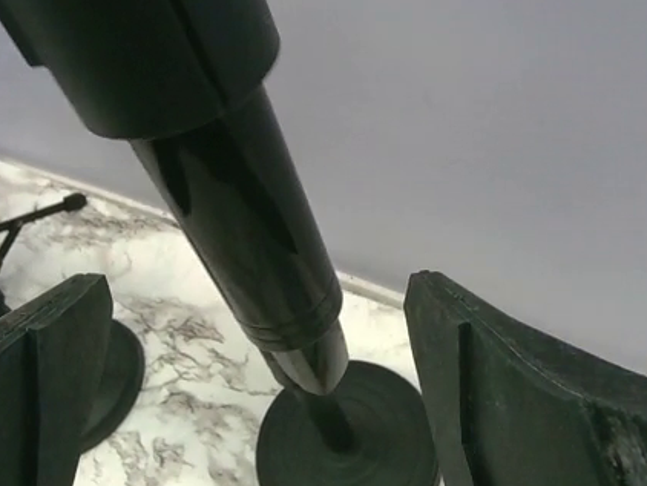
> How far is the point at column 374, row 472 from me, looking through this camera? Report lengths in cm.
It's about 33.8 cm away.
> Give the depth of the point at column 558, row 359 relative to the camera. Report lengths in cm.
Maybe 9.2 cm.
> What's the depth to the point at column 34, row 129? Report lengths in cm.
The depth is 56.5 cm.
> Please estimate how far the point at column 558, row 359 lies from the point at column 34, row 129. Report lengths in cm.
Estimated: 58.5 cm.
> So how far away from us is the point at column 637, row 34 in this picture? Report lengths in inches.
Its depth is about 8.0 in.
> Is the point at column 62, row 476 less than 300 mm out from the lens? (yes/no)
yes
